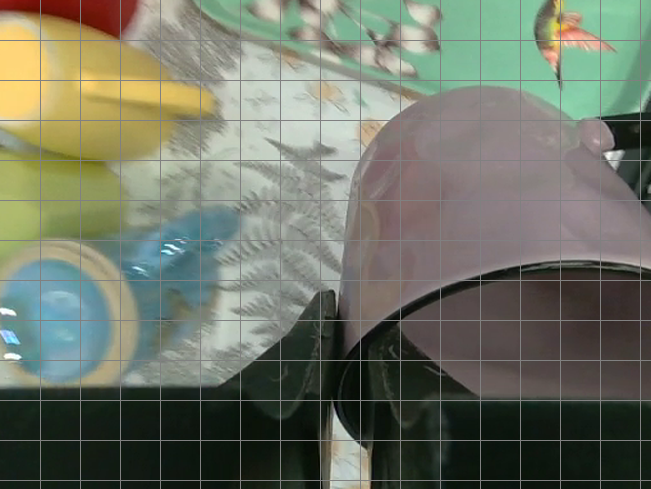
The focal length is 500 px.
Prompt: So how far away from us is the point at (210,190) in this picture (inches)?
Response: 14.0

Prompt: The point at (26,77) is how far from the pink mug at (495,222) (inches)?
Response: 10.2

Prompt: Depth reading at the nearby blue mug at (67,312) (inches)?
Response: 10.1

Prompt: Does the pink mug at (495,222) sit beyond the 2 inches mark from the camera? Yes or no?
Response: Yes.

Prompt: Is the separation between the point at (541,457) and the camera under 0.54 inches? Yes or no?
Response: No.

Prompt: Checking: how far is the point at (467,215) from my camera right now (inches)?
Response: 4.0

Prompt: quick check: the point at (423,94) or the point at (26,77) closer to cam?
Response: point at (26,77)

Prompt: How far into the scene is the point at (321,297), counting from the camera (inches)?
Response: 5.4

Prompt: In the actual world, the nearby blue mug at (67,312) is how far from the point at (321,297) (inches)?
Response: 6.9

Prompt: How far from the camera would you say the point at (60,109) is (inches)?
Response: 10.4

